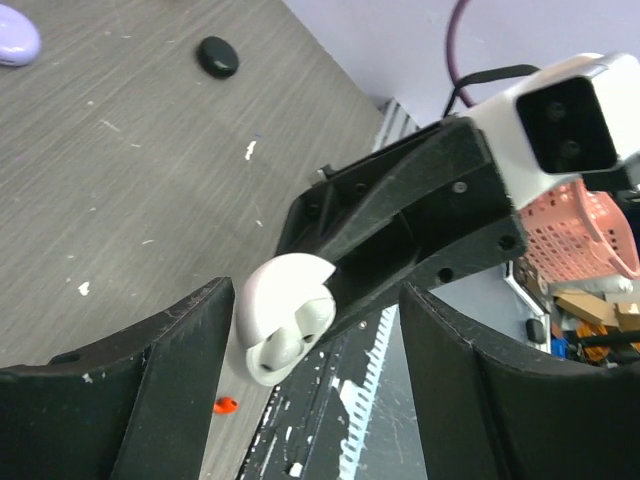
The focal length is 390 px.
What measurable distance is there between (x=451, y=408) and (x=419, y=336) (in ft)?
0.096

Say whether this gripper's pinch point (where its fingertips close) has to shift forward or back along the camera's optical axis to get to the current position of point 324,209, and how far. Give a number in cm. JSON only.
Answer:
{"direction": "forward", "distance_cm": 4.6}

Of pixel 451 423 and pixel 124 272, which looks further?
pixel 124 272

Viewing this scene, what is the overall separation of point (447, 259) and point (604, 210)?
0.850 meters

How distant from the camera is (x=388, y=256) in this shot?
8.02 inches

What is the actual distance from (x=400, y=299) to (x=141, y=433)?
96mm

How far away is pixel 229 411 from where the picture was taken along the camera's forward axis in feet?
1.107

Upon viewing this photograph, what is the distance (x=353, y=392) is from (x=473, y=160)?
34.2 centimetres

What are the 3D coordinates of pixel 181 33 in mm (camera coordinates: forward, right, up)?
(446, -159, 239)

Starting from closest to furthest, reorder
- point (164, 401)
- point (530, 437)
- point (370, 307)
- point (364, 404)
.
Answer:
point (530, 437) → point (164, 401) → point (370, 307) → point (364, 404)

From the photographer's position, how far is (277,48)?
55.0 cm

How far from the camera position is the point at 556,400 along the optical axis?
0.168ft

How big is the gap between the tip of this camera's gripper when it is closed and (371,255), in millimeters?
70

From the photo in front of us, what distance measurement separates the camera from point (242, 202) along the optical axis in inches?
16.82

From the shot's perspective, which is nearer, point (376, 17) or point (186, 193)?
point (186, 193)

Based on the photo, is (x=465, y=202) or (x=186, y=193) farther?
(x=186, y=193)

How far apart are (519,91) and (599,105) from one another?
0.122 ft

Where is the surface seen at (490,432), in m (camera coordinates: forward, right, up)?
(0.070, 0.031, -0.034)

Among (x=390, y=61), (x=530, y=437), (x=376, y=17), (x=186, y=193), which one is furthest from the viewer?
(x=390, y=61)

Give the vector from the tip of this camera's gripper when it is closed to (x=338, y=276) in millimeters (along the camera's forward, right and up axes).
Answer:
(61, 12, -2)

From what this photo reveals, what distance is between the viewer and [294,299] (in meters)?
0.133

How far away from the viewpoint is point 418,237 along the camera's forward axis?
8.03 inches

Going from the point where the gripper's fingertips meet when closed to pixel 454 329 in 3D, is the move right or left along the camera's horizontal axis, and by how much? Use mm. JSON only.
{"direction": "right", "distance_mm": 35}

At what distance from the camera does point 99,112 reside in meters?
0.354

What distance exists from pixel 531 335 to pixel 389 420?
1.493ft

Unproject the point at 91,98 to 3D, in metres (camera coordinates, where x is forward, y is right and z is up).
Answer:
(0.353, -0.208, 0.130)

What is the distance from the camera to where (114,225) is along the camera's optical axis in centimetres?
33.2
